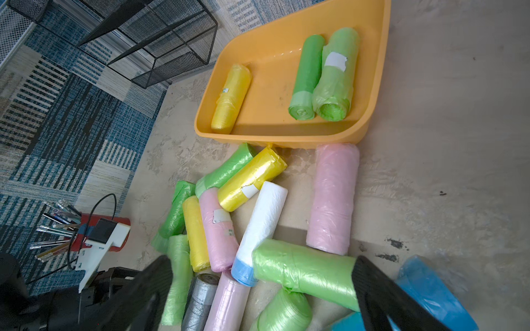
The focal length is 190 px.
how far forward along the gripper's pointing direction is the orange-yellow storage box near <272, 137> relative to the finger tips That'd be 8.3 inches.
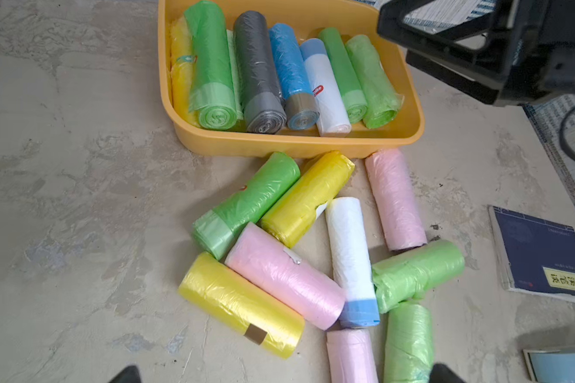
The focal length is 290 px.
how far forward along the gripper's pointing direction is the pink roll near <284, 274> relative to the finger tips That'd be 7.1 inches.
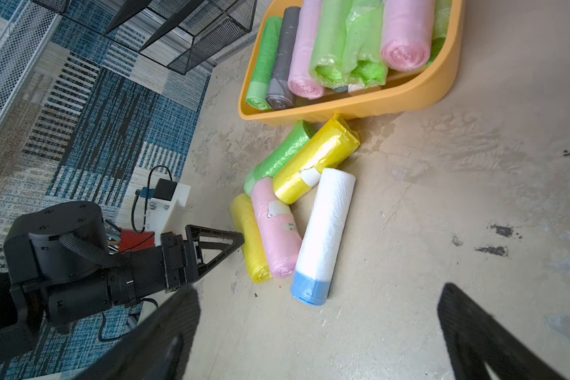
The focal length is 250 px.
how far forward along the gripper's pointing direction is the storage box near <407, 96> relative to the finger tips That'd be 7.1 inches.
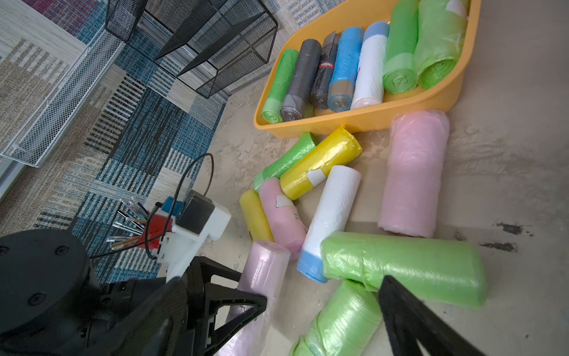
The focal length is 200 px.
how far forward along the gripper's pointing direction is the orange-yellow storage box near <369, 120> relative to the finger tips That'd be 8.4 inches.
